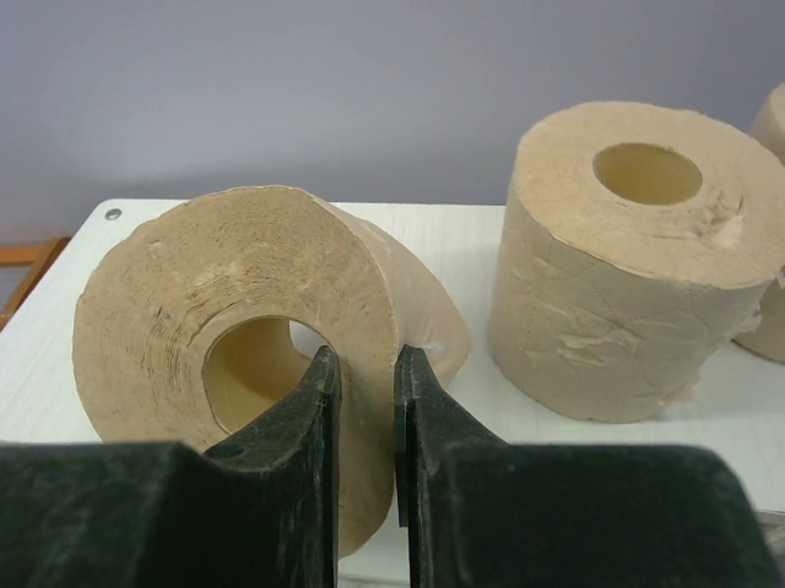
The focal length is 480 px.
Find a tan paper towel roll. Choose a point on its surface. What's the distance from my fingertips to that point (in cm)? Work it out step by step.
Where the fingertips would meet: pixel (372, 355), depth ≈ 14.9 cm
Tan paper towel roll: pixel (642, 251), depth ≈ 16.5 cm
Forward = object depth - fingertip depth = 16.5 - 14.9 = 1.6 cm
Right of the fingertips ≈ 9.2 cm
Down from the fingertips ≈ -3.4 cm
Distance = sqrt(forward^2 + right^2 + down^2) = sqrt(1.6^2 + 9.2^2 + (-3.4)^2) = 9.9 cm
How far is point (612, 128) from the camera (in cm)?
21.6
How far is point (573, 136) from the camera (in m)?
0.214
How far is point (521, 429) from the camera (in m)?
0.240
